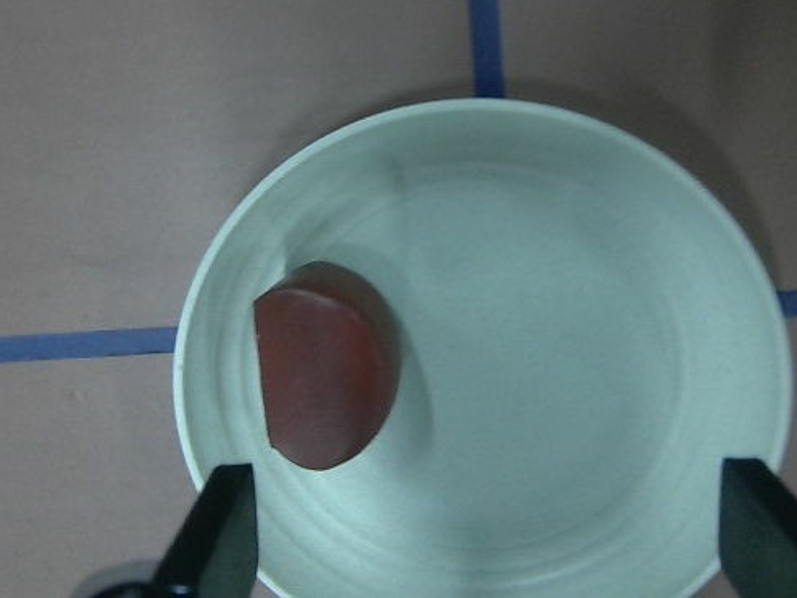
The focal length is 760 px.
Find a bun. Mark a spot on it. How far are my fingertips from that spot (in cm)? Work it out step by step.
Where the fingertips would meet: pixel (482, 479), depth: about 16.0 cm
Bun: pixel (324, 370), depth: about 22.4 cm
Forward = object depth - fingertip depth = 22.4 - 16.0 = 6.4 cm
Right of the fingertips: about -4.2 cm
Down from the fingertips: about -0.9 cm
Total distance = sqrt(forward^2 + right^2 + down^2) = sqrt(6.4^2 + (-4.2)^2 + (-0.9)^2) = 7.7 cm
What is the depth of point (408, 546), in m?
0.277
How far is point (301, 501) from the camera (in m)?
0.270
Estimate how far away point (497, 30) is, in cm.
24.2
